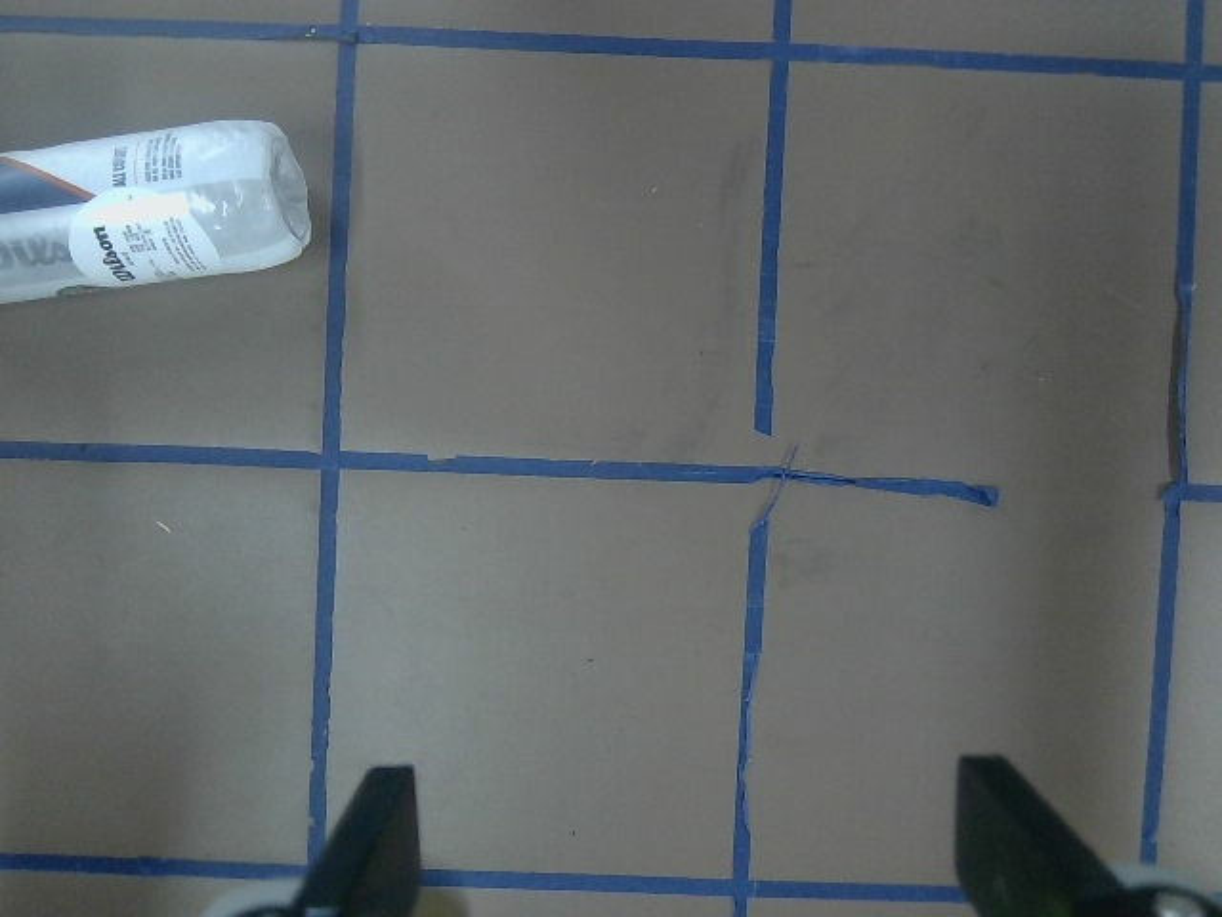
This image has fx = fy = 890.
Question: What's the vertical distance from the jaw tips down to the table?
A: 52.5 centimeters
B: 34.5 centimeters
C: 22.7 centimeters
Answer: B

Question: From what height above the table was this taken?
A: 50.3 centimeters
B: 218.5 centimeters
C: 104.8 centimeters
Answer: A

